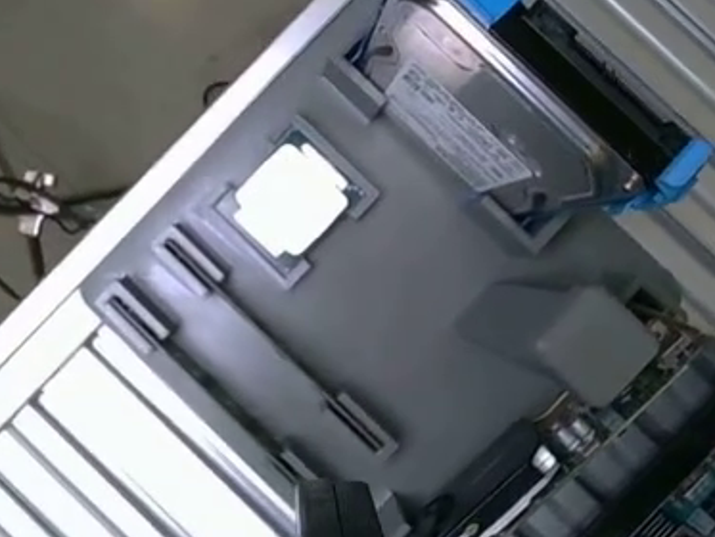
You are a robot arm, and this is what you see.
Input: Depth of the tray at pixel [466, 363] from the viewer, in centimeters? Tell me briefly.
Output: The tray at pixel [466, 363] sits 37.3 centimetres from the camera.
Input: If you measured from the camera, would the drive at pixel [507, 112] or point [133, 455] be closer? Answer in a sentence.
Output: In this photo, of the drive at pixel [507, 112] and point [133, 455], the one closer to the camera is the drive at pixel [507, 112].
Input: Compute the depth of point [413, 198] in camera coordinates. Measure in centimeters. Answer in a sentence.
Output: The estimated depth of point [413, 198] from the camera is 36.9 centimetres.
